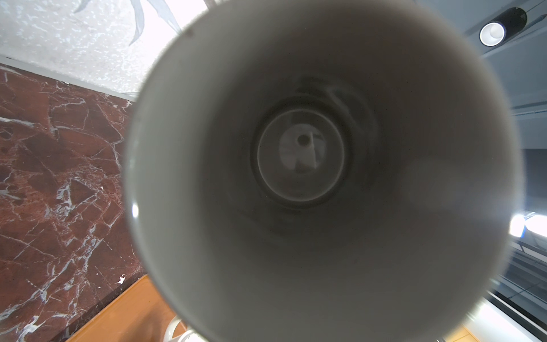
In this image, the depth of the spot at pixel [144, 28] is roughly 0.475 metres.
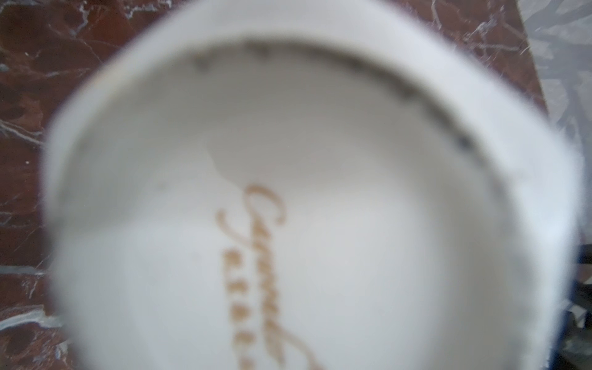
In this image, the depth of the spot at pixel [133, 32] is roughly 0.199 metres.
